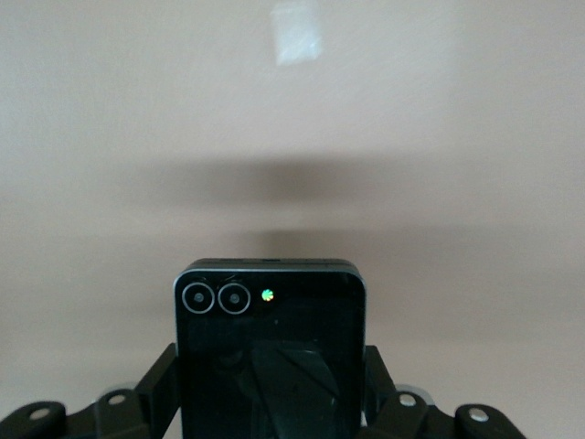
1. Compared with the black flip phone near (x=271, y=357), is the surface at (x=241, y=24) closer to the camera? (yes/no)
No.
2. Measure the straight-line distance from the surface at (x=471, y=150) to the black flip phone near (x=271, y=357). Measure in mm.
Approx. 176 mm.
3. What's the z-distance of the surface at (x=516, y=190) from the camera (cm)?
Approx. 22.6 cm.
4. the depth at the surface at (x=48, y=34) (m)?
Approx. 0.204 m.
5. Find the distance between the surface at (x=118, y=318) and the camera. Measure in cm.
Approx. 25.5 cm.
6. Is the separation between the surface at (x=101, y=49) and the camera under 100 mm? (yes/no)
No.
